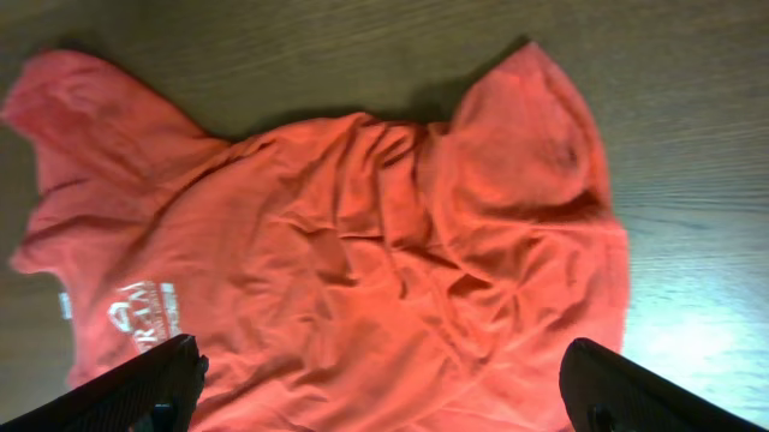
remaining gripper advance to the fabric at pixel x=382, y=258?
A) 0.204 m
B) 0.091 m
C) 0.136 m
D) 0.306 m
A) 0.204 m
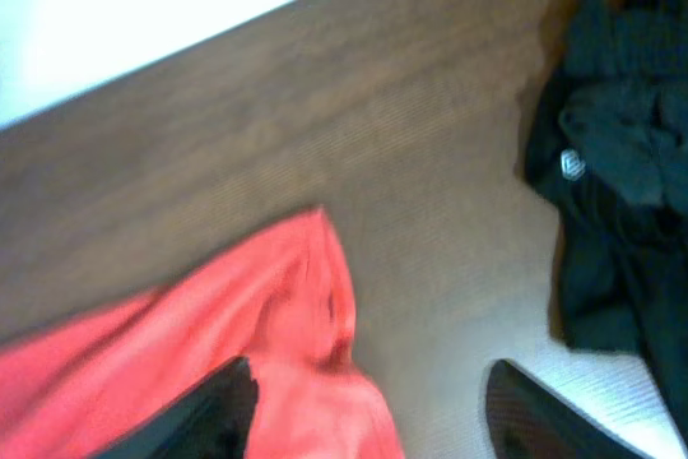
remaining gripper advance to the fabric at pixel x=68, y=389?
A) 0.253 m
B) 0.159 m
B) 0.159 m
